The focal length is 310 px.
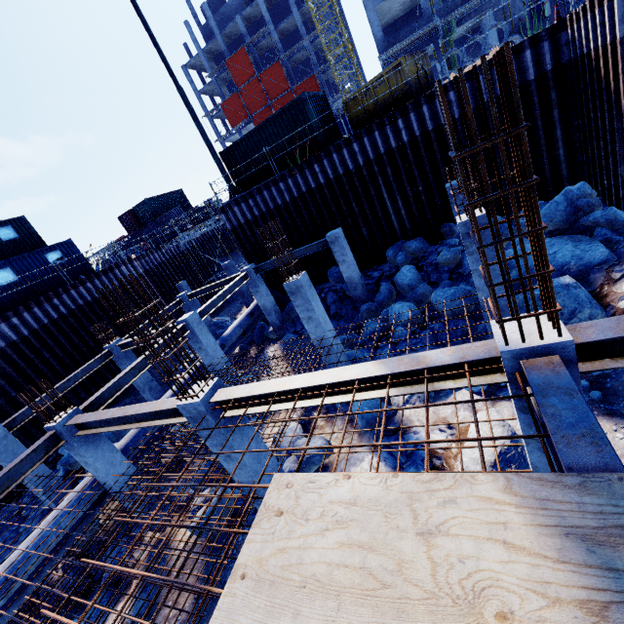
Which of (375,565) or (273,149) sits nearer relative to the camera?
(375,565)

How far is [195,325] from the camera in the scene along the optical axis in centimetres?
1184

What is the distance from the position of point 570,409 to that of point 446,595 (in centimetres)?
169

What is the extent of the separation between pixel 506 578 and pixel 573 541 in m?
0.44

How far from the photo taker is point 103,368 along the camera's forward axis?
703 inches

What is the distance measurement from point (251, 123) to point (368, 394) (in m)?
59.4

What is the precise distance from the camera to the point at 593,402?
639 cm

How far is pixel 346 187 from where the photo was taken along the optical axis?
14.7 meters

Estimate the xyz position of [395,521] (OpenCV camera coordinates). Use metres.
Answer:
(0.61, 1.54, 2.30)

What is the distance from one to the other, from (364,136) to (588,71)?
7380 mm

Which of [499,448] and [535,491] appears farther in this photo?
[499,448]

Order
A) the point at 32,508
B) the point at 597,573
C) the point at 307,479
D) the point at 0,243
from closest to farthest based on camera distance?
1. the point at 597,573
2. the point at 307,479
3. the point at 32,508
4. the point at 0,243

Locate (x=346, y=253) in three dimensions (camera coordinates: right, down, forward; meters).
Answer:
(1.52, -2.55, 13.73)

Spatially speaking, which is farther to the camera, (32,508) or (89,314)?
(89,314)

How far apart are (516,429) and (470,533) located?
18.2 feet

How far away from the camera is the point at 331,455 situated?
9336mm

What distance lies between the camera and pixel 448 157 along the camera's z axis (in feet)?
42.5

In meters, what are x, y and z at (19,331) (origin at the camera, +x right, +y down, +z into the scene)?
(-14.02, 0.96, 14.98)

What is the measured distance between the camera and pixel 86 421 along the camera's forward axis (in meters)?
7.14

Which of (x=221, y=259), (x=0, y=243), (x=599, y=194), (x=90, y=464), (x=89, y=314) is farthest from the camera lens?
(x=221, y=259)

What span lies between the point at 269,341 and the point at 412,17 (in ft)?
107

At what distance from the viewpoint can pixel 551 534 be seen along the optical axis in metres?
1.85

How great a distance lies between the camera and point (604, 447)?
7.09ft
